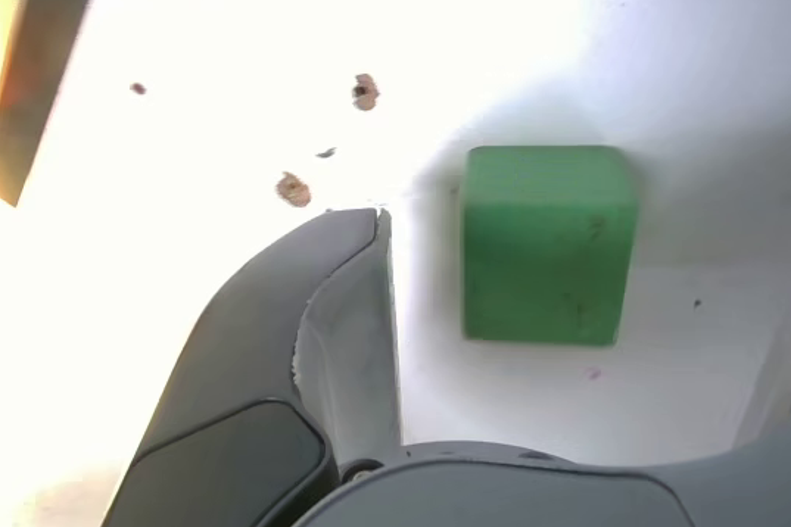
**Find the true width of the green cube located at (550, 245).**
Around 3.9 centimeters

